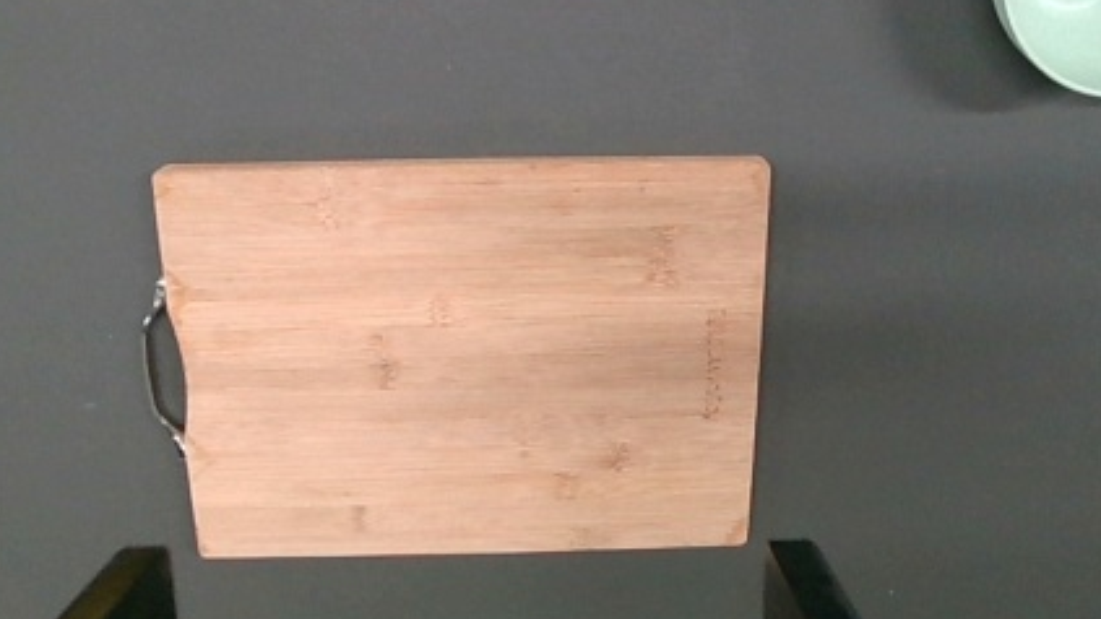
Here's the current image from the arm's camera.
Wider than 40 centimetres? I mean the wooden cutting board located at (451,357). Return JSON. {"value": false}
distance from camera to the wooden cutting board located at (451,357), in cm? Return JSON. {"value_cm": 57.0}
